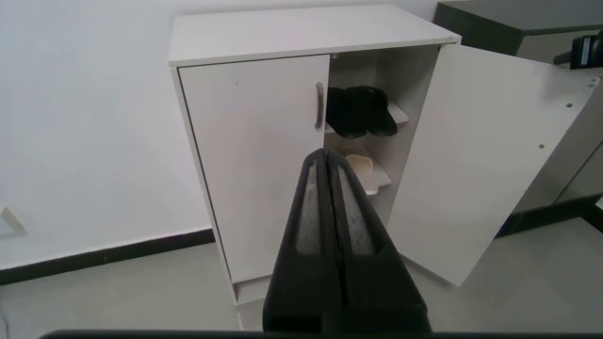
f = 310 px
<question>Determine whether the spot at (245,51) is positioned at a distance of less than 30 in from the camera.</question>
<answer>yes</answer>
<question>The spot at (235,104) — depth?</question>
<answer>19.5 in</answer>
<question>Which is at a greater distance from the camera, the spot at (95,225) or the spot at (574,217)?</question>
<answer>the spot at (574,217)</answer>
<question>What's the z-distance of the spot at (539,30) from the camera?</question>
<answer>22.9 in</answer>
<question>Range to the spot at (365,104)?</question>
<answer>28.5 in</answer>
